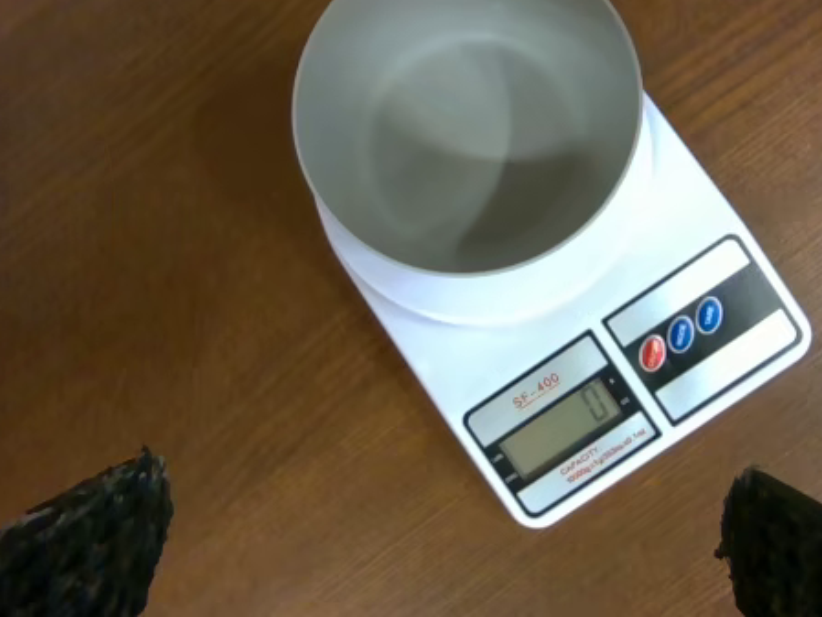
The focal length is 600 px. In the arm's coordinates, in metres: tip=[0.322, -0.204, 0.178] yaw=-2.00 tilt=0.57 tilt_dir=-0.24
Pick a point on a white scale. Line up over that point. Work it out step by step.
White scale: at (584, 352)
Going straight down, the gripper lands at: (498, 405)
Offset right in the picture ≈ 0.037 m
Offset up in the picture ≈ 0.023 m
Picture right, in the arm's axes = (cos(yaw), sin(yaw)) = (cos(-2.00), sin(-2.00)) = (-0.416, -0.909)
Picture up, in the arm's axes = (-sin(yaw), cos(yaw)) = (0.909, -0.416)
Move = offset right × picture right + offset up × picture up = 0.037 × (-0.416, -0.909) + 0.023 × (0.909, -0.416) = (0.006, -0.043) m
New position = tip + move = (0.322, -0.204) + (0.006, -0.043) = (0.328, -0.247) m
Distance to move = √(0.006² + (-0.043)²) = 0.043 m
Lined up before the move (within 0.02 m)? 0.043 ≥ 0.02, so no
